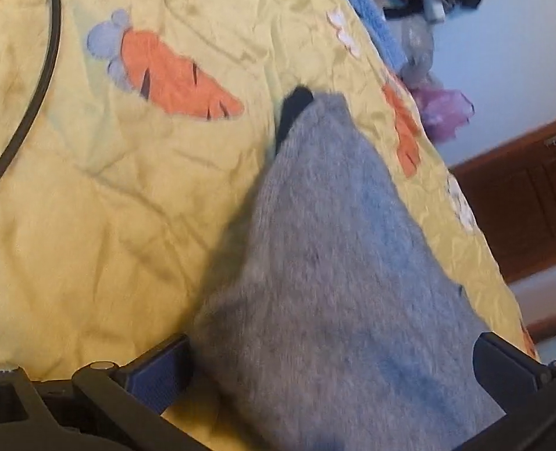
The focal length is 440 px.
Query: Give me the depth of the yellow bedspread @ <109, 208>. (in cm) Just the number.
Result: 15
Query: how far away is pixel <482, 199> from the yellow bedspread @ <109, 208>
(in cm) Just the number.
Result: 248
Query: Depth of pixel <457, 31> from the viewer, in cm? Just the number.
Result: 194
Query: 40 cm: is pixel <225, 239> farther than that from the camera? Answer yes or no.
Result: No.
